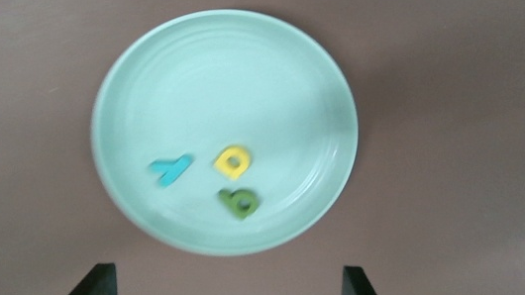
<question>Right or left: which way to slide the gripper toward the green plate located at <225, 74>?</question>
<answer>Left.</answer>
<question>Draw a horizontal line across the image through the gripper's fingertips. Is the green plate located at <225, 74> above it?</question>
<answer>Yes.</answer>
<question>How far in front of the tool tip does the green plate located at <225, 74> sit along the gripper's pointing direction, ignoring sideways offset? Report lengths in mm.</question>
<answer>139 millimeters.</answer>
